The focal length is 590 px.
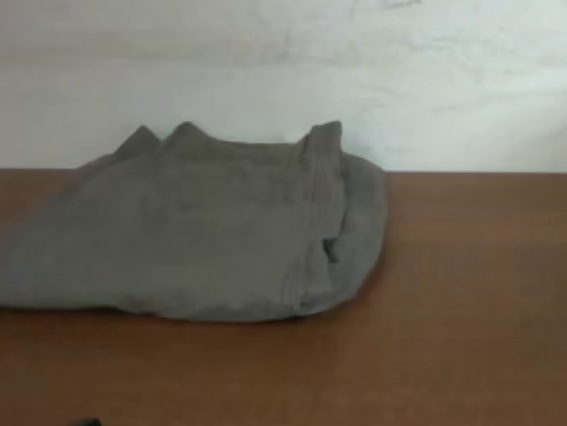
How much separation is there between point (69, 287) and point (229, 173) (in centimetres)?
18.9

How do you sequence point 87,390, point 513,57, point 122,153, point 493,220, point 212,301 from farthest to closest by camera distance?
point 122,153
point 513,57
point 493,220
point 212,301
point 87,390

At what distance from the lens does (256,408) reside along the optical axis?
339 millimetres

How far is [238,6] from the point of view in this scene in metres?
0.587

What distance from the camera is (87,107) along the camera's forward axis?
67.2 cm

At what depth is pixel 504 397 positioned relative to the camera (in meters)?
0.318

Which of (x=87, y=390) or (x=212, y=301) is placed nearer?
(x=87, y=390)

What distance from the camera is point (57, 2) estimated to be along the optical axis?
0.627 metres

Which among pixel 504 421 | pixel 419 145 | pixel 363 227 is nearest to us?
pixel 504 421

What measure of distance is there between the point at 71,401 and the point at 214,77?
36.1 centimetres

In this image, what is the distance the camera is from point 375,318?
15.76 inches

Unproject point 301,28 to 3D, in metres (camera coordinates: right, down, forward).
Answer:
(0.020, -0.178, 0.581)

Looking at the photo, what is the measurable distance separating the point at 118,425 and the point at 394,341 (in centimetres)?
16.7

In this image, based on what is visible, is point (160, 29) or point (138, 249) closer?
point (138, 249)

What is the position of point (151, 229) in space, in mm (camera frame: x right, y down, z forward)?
(-103, 14, 504)

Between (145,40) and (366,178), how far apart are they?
10.27 inches

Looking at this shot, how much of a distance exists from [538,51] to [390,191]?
197 millimetres

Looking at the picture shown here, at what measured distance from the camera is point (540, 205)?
1.708ft

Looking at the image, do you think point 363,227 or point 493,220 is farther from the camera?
point 493,220

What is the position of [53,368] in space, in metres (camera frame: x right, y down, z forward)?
(-0.139, 0.097, 0.395)

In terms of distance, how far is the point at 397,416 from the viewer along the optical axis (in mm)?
318

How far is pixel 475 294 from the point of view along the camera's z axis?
1.345ft

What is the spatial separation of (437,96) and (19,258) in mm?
392
